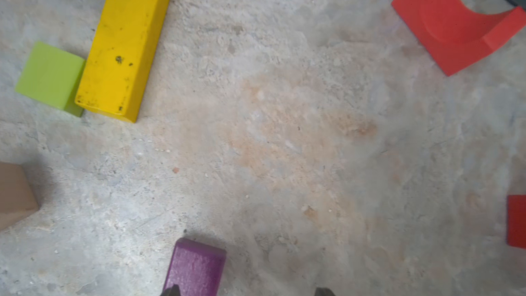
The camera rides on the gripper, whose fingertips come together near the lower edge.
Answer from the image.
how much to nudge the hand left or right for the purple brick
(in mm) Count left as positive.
+27
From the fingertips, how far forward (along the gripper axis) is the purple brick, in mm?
27
